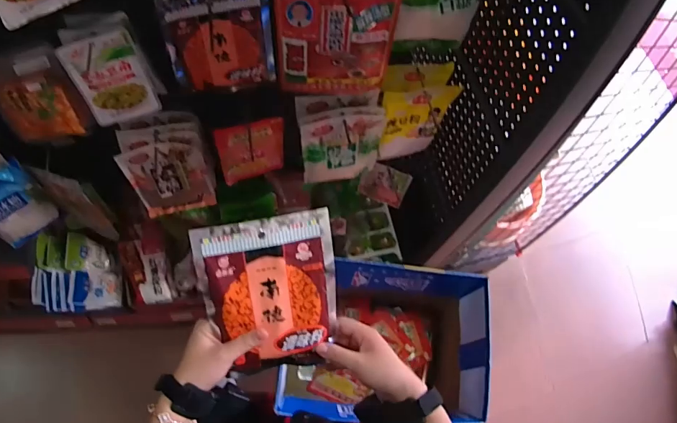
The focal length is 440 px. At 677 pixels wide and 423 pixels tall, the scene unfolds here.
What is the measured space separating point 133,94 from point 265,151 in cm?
27.7

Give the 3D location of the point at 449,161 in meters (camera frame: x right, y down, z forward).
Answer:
(0.260, -0.111, 1.009)

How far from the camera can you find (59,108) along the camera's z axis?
51.6cm

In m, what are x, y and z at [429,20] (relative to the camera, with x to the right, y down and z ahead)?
(0.149, -0.288, 0.632)

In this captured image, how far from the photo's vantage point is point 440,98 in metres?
0.756

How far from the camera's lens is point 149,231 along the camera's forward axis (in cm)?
114.9

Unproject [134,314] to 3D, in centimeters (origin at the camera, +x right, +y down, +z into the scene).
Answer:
(-55.4, 30.2, 112.3)

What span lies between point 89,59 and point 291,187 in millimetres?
839

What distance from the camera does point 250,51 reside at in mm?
555

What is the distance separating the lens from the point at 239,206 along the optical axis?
952mm

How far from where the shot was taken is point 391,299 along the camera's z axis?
0.887 metres

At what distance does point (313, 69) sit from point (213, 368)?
0.412 m

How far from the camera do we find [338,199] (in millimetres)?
1217

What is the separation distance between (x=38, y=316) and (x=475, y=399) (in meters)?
1.203

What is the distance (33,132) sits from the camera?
0.543 meters

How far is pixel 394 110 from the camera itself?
759mm
